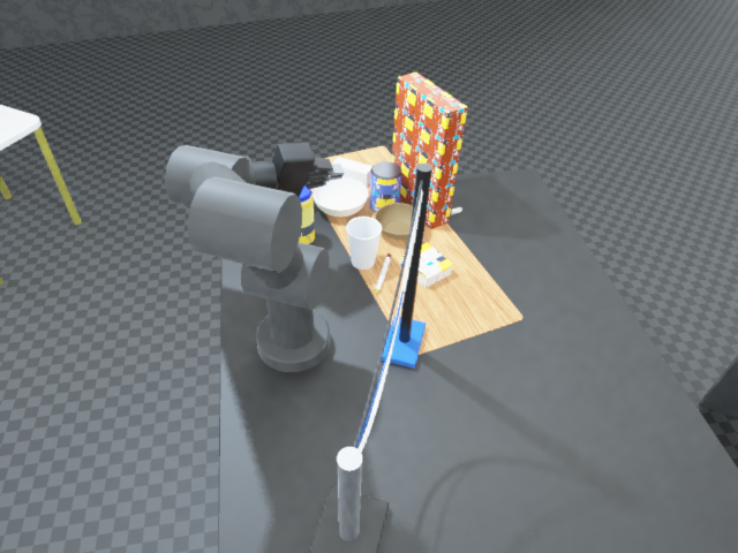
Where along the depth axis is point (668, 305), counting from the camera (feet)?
~6.7 ft

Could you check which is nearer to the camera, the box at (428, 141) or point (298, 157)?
point (298, 157)

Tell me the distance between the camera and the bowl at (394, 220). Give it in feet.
~4.4 ft

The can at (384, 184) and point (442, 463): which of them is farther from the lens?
the can at (384, 184)

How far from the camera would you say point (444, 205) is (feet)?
~4.3 ft

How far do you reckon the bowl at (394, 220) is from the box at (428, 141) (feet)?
~0.7 ft

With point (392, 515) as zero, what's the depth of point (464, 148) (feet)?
~6.2 ft

